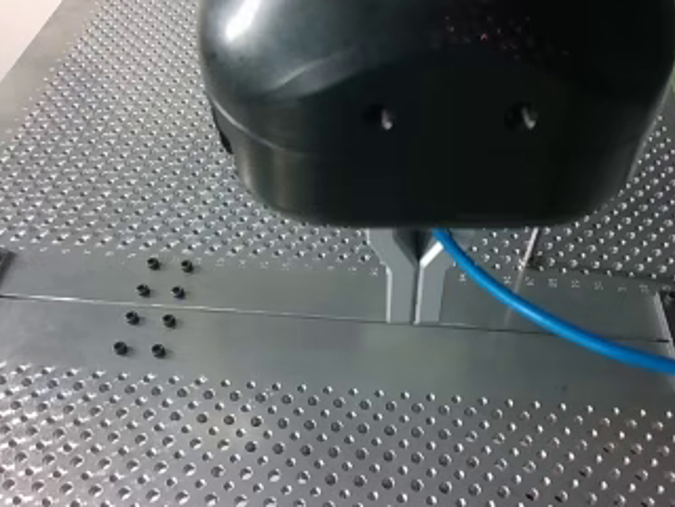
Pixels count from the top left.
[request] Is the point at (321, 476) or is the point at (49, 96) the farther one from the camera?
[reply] That would be the point at (49, 96).
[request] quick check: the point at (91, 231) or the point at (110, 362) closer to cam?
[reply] I'd say the point at (110, 362).
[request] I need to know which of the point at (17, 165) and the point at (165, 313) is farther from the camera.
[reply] The point at (17, 165) sits farther back.
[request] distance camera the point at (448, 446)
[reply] It's 460 millimeters away.
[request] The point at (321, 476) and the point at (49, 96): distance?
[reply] Roughly 557 millimeters in a straight line.
